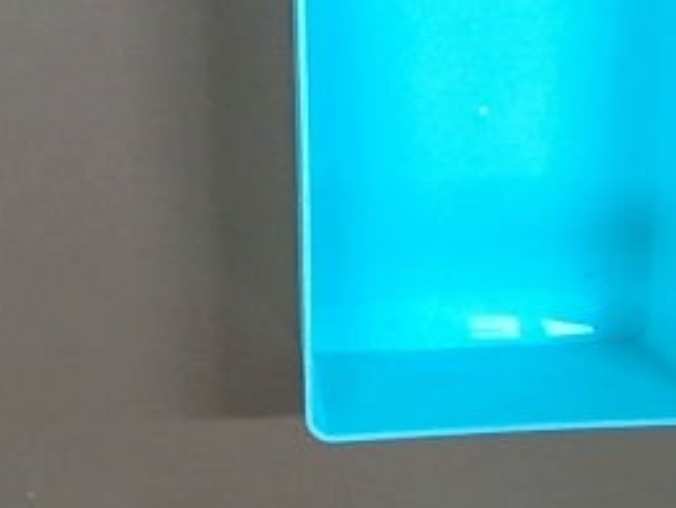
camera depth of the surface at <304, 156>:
0.55 meters
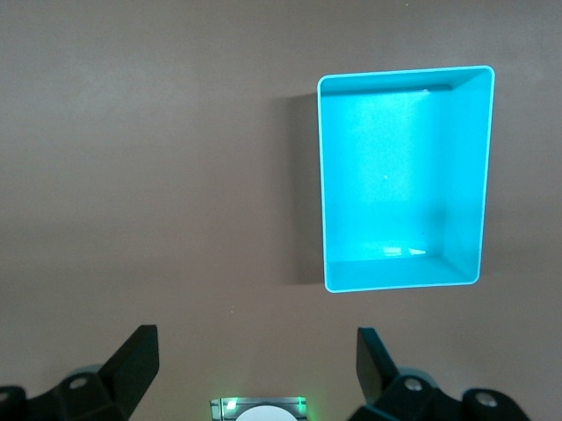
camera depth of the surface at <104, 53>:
0.54 meters
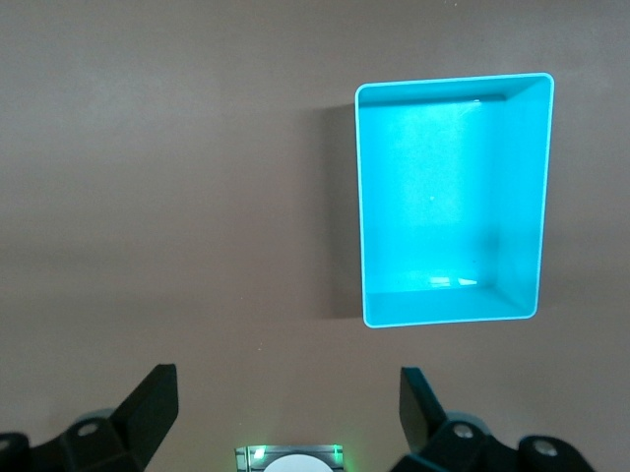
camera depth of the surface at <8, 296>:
0.62 meters
